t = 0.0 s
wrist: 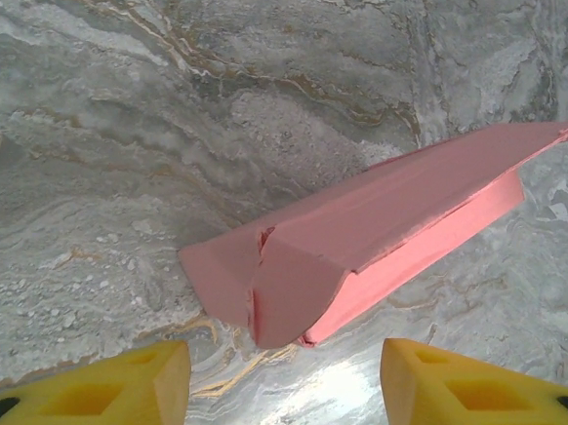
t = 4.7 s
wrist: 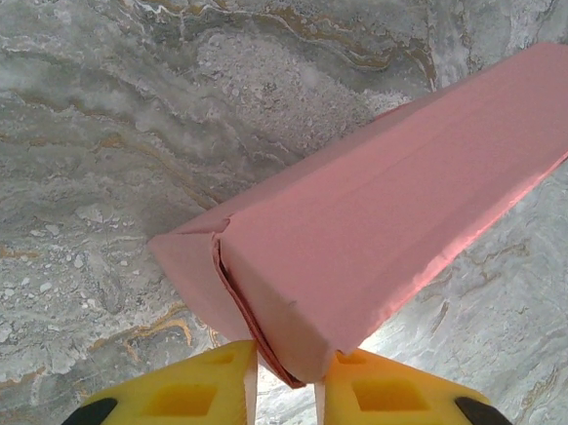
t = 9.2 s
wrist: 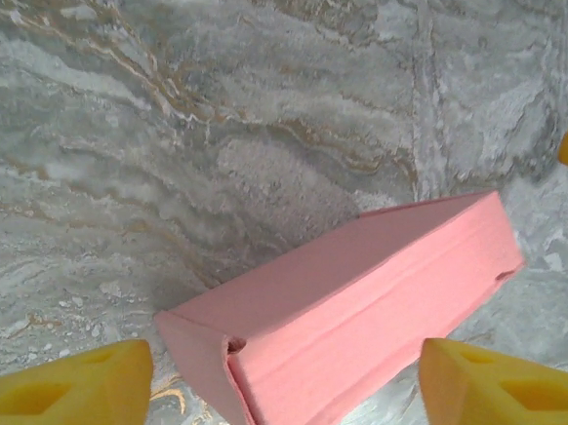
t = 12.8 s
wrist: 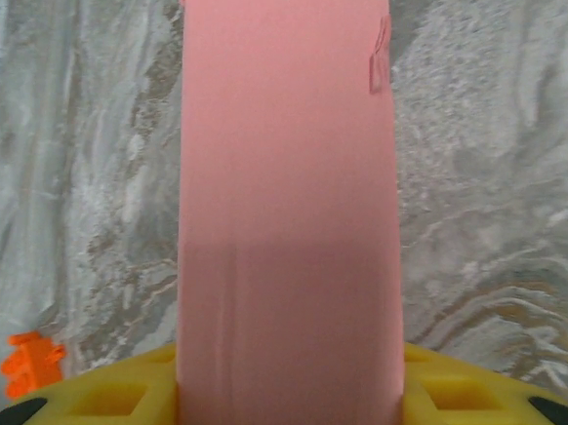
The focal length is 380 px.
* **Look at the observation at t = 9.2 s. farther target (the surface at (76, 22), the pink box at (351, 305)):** surface at (76, 22)
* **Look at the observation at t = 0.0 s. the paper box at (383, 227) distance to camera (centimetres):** 11.2
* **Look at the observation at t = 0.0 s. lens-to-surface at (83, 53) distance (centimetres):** 20.5
